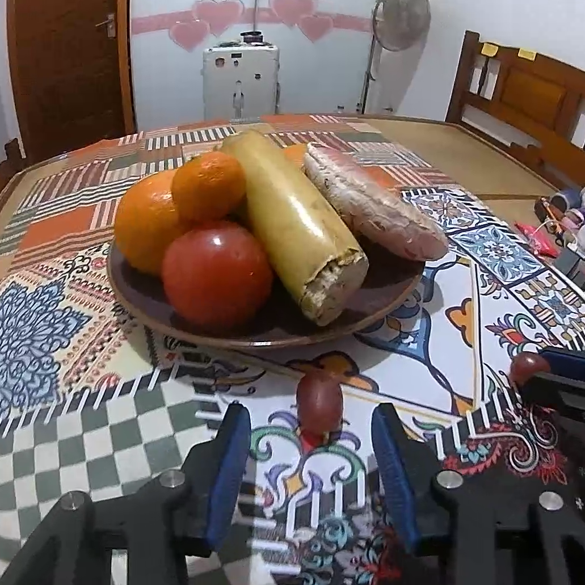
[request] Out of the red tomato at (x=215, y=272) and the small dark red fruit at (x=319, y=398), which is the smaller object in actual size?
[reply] the small dark red fruit
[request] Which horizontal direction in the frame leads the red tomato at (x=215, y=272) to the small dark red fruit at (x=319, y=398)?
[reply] right
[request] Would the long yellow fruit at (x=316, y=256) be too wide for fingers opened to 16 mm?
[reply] yes
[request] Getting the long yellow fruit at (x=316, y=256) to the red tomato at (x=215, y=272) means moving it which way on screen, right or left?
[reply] left
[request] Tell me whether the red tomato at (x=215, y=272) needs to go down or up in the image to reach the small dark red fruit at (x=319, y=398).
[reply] down
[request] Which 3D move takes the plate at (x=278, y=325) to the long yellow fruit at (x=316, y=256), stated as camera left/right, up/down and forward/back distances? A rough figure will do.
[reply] 17 mm to the right; 27 mm up; 27 mm back
